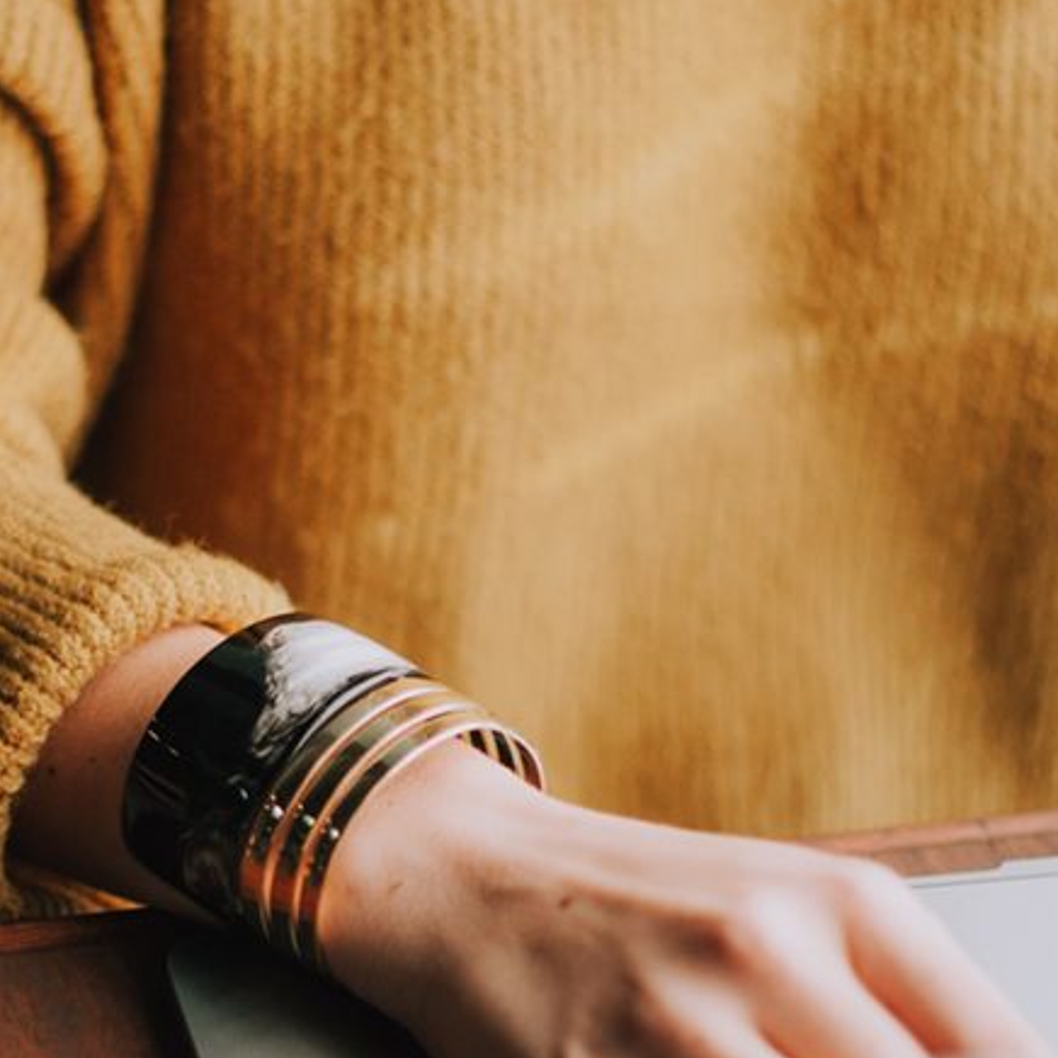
- Could you estimate how far the black bangle bracelet seen at (236, 746) is from the camera? Report lengths in metres.
= 0.685
- How far is the gold bangle bracelet seen at (345, 789) from where the picture was taken? Report lengths in metres.
= 0.676
